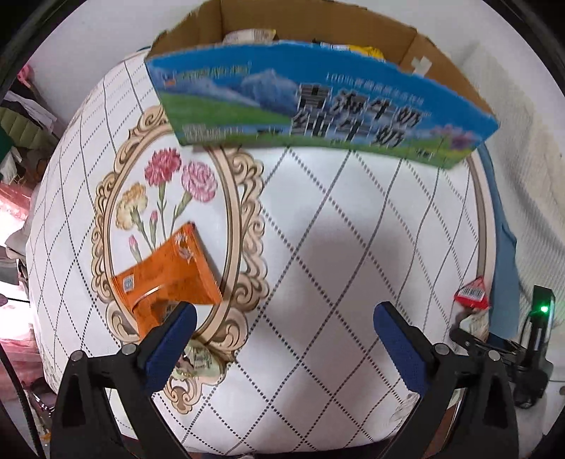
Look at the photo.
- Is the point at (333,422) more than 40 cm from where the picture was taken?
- no
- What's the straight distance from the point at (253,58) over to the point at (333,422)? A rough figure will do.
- Estimated: 34 cm.
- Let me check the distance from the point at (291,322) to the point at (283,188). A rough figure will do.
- Roughly 12 cm.
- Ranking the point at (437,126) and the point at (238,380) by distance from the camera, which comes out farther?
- The point at (238,380), I'd say.
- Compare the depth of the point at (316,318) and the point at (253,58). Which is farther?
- The farther one is the point at (316,318).
